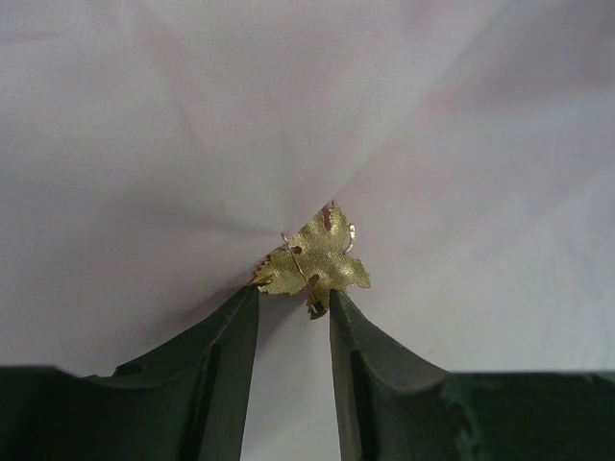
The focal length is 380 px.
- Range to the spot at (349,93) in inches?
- 5.9 in
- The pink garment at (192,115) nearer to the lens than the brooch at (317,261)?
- yes
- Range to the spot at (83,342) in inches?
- 5.1 in
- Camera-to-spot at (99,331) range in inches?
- 5.2 in
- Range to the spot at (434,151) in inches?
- 6.9 in
